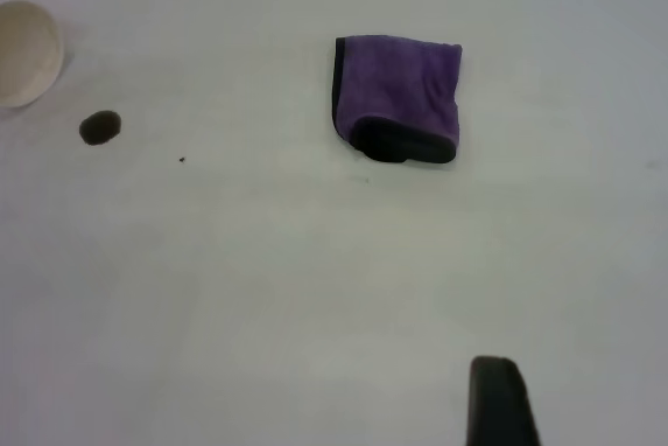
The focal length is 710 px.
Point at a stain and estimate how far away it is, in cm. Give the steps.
Pixel: (102, 126)
Endpoints: (81, 137), (121, 117)
Size in pixels = √((121 - 81)² + (137 - 117)²) = 45 px
Physical size ≈ 3.6 cm
Depth = focal length × physical size / size in pixels = 710 × 3.6 / 45 = 56.8 cm
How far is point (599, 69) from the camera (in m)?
0.612
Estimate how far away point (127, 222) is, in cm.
54.8
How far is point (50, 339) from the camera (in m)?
0.501
